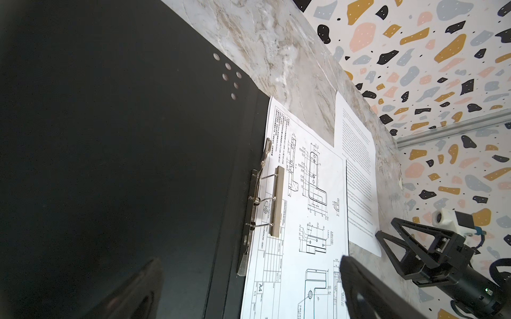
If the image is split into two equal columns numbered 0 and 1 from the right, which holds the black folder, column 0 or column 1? column 1
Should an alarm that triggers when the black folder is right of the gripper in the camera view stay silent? yes
